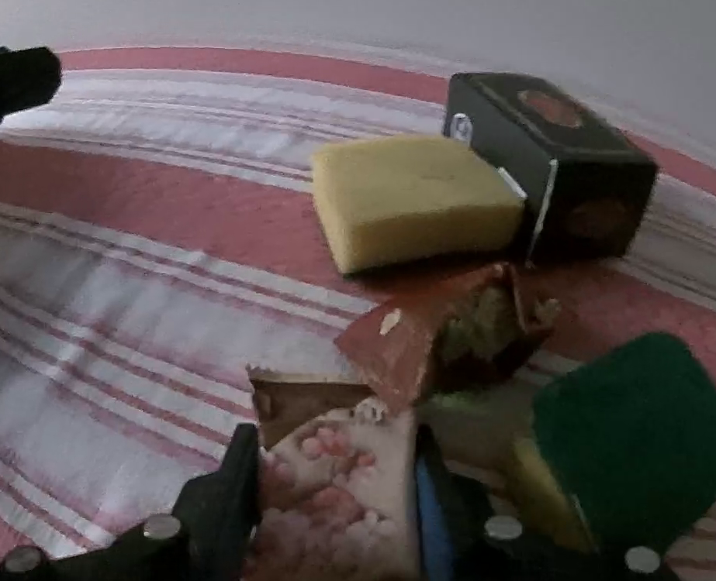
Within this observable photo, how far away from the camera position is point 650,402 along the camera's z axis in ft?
0.356

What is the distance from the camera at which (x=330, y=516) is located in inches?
3.72

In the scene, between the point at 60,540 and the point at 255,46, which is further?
the point at 255,46

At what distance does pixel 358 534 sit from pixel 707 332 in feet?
0.565

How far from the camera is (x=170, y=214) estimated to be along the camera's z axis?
0.195m

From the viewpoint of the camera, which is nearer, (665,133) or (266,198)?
(266,198)

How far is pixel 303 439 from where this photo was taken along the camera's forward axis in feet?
0.353

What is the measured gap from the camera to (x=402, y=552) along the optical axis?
3.49 inches

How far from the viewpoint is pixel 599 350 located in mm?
157

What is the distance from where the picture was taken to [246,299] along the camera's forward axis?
16.3 cm

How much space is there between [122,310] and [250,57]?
259 mm

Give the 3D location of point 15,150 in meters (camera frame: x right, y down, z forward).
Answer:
(-0.219, -0.095, 0.242)

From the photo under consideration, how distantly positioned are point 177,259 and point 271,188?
0.187 ft

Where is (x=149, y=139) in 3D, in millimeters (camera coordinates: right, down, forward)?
(-115, -86, 241)

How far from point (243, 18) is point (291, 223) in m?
0.273

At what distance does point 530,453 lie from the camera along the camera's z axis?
108 mm

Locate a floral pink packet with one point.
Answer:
(336,510)

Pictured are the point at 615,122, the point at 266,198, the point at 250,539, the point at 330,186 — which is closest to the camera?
the point at 250,539
